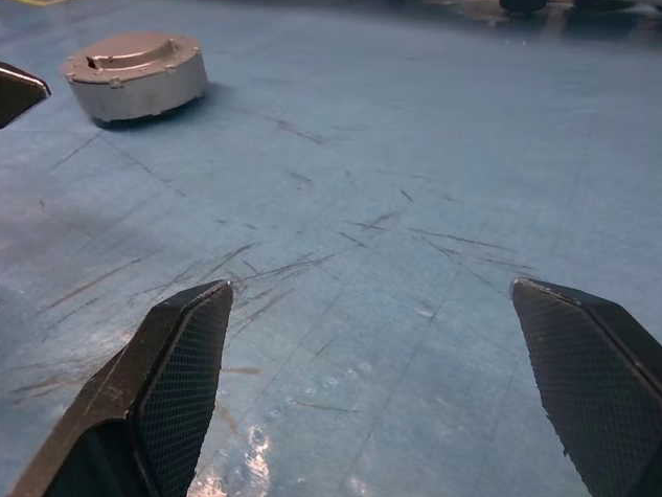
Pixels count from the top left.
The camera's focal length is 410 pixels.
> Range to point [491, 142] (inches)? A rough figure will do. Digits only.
10
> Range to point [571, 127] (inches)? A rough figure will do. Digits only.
10
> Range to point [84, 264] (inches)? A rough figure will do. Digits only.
8
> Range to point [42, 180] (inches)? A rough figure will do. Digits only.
10
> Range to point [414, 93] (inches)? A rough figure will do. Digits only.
12
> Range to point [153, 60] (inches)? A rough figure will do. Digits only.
11
